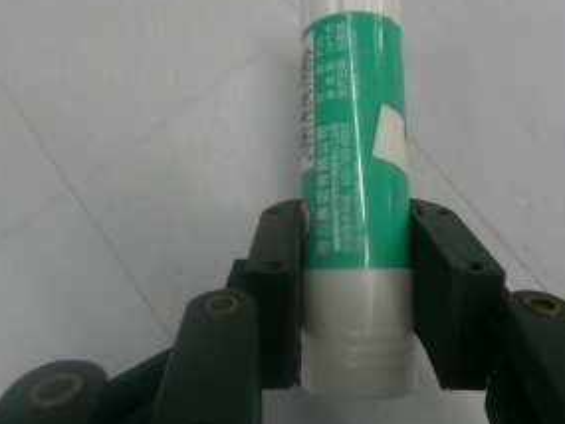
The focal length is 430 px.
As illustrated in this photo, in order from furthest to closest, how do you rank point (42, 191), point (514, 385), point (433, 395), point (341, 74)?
point (42, 191), point (433, 395), point (341, 74), point (514, 385)

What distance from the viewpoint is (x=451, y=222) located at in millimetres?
86

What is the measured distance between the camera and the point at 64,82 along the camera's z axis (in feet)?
0.49

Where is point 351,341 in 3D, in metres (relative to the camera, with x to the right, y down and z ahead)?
(0.014, 0.025, 0.083)

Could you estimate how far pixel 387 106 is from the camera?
9.0 cm

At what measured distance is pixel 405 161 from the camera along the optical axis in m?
0.09

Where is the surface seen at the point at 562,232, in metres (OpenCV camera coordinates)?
(0.083, 0.006, 0.121)

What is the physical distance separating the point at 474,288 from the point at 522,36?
105 millimetres

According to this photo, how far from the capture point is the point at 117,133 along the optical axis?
0.467ft

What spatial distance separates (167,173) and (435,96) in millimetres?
88

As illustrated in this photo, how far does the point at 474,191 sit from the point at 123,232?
0.11 metres

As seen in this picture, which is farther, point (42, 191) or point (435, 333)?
point (42, 191)

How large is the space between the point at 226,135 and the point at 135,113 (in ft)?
0.10

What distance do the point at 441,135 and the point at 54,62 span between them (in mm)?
130

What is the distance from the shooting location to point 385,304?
84mm

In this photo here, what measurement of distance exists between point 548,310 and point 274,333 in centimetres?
4.5

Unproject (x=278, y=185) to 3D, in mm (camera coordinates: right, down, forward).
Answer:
(-1, -8, 134)

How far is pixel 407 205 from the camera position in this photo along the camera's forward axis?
92 millimetres

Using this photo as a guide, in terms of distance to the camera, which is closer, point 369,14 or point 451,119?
point 369,14

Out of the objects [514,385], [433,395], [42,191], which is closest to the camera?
[514,385]

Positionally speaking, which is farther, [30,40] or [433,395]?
[30,40]

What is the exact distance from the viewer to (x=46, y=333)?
0.436 ft

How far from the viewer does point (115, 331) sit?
0.13m
